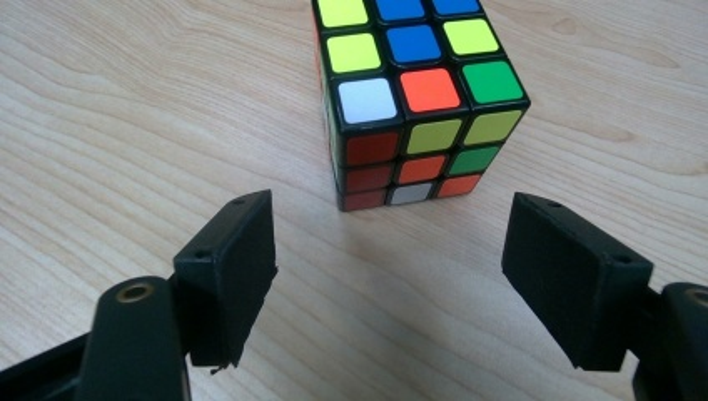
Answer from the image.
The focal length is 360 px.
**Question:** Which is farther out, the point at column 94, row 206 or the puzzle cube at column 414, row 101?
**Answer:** The point at column 94, row 206

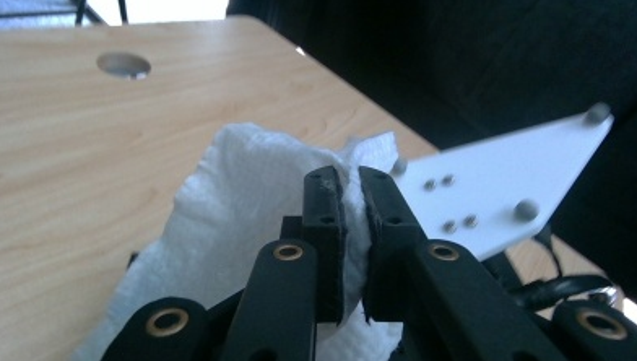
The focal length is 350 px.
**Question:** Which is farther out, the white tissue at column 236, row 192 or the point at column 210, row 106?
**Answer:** The point at column 210, row 106

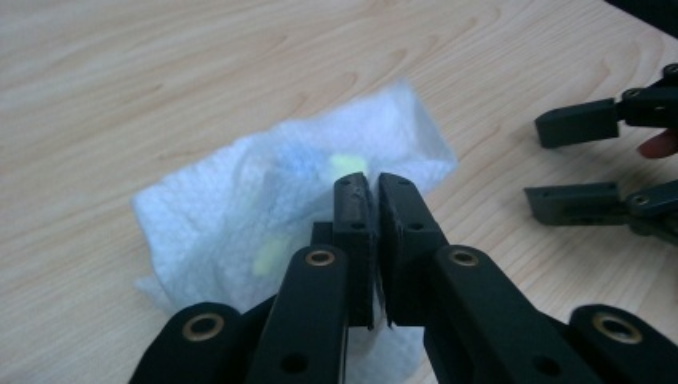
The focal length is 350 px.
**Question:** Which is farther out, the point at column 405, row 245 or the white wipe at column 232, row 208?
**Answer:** The white wipe at column 232, row 208

